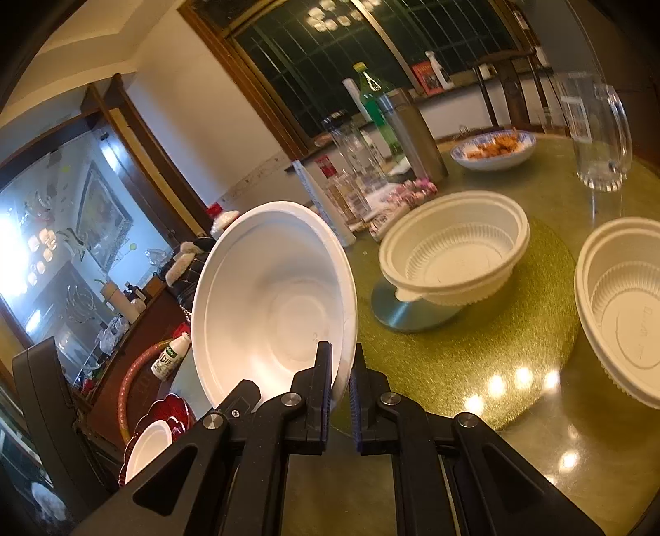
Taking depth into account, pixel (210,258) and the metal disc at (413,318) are 7.4 inches apart.
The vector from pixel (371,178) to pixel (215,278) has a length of 17.9 inches.
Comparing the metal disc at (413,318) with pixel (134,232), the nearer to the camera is the metal disc at (413,318).
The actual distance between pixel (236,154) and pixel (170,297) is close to 42.6 inches.
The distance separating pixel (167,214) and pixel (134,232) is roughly 10.4 inches.
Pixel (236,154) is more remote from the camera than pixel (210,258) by 53.8 inches.
